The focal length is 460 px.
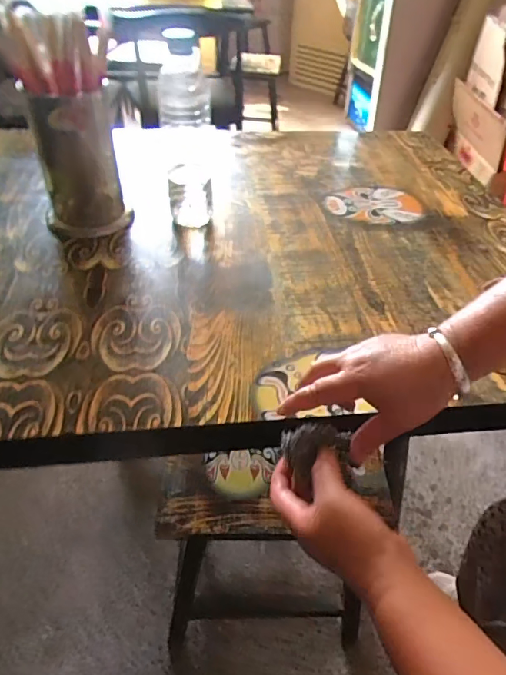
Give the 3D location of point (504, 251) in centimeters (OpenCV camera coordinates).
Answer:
(35.5, -12.2, 64.5)

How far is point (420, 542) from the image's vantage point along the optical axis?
1064mm

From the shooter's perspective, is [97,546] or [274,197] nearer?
[274,197]

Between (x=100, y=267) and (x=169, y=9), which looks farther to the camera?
(x=169, y=9)

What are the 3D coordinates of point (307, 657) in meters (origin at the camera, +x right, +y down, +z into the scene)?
(0.108, 0.628, 0.897)

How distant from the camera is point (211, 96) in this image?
2.413 m

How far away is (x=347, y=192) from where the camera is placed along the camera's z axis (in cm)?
74.9

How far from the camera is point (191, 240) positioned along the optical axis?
625 mm

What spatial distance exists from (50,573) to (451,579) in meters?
0.869

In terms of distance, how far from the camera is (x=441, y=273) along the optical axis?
1.952ft

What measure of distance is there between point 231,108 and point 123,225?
2.139m

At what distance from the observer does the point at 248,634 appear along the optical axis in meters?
0.919

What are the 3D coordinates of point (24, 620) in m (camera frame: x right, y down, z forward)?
(-0.472, 0.584, 0.943)

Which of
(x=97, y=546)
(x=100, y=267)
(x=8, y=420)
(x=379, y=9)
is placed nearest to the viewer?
(x=8, y=420)

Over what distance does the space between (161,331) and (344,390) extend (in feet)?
0.746

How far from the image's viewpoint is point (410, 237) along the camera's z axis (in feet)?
2.153

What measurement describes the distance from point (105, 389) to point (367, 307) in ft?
1.003

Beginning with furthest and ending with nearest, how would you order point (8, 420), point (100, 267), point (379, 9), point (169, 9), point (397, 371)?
point (379, 9), point (169, 9), point (100, 267), point (8, 420), point (397, 371)

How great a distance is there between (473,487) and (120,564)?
89.8 cm

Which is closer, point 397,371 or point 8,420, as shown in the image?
point 397,371

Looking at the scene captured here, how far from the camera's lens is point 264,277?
57.5cm

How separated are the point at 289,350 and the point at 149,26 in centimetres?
207.3

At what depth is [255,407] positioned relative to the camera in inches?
16.71
